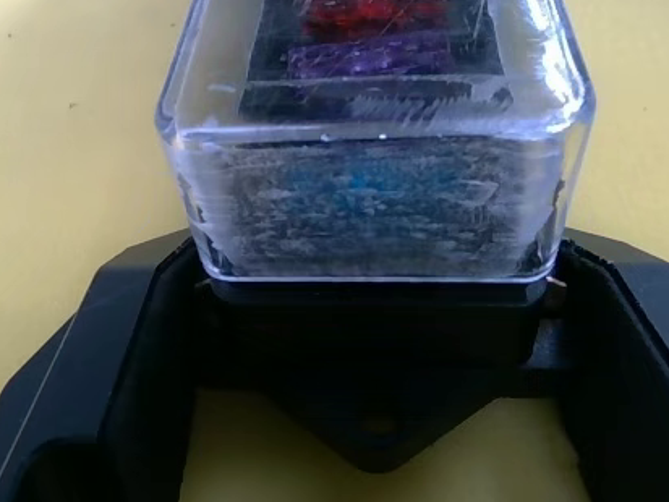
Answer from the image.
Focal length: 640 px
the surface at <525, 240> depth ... 2.6 inches
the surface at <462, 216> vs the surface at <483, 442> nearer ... The surface at <462, 216>
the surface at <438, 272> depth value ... 2.7 inches
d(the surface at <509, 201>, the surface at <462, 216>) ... 0.2 inches
